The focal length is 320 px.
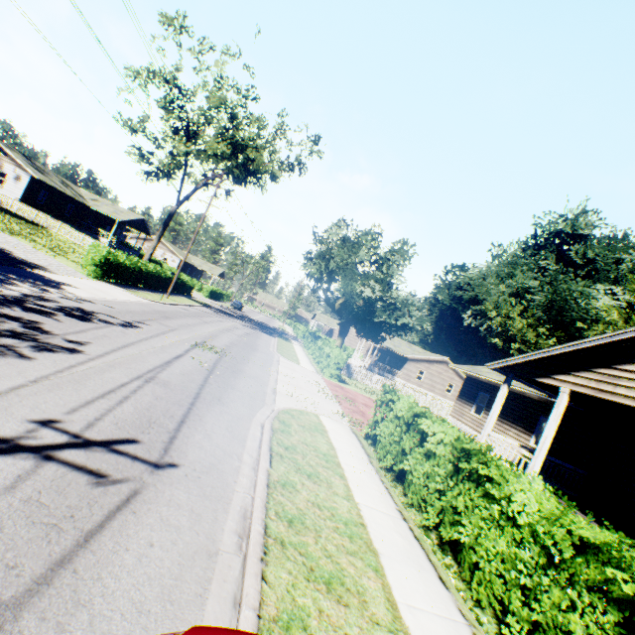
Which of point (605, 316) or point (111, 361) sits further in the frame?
point (605, 316)

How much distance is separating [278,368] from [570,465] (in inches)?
539

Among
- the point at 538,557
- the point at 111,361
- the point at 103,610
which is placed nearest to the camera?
the point at 103,610

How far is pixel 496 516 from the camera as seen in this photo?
5.18 metres

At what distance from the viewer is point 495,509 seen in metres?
5.23

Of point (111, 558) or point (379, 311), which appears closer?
point (111, 558)

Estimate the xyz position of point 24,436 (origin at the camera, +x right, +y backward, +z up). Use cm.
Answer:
(-406, -439, -164)

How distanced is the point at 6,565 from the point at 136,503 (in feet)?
4.54

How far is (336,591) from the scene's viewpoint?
13.0 ft

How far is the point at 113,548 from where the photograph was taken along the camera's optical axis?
133 inches

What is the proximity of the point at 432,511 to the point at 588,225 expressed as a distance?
59.3 meters

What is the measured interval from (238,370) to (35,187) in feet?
136

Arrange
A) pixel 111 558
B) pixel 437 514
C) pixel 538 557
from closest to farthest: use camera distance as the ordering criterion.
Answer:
pixel 111 558 < pixel 538 557 < pixel 437 514

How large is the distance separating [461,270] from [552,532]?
6312cm

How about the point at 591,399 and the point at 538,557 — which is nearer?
the point at 538,557

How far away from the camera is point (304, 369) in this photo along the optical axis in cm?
2148

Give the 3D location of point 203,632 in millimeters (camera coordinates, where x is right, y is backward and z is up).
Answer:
(-744, -2080, -2064)

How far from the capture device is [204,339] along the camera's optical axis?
16.8 meters

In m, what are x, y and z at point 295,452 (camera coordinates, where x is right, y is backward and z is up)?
(-0.53, -7.51, -3.20)

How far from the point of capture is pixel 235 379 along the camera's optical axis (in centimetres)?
1183

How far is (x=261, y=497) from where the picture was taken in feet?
17.1

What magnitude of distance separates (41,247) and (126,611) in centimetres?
2587

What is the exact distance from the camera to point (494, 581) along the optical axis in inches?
188
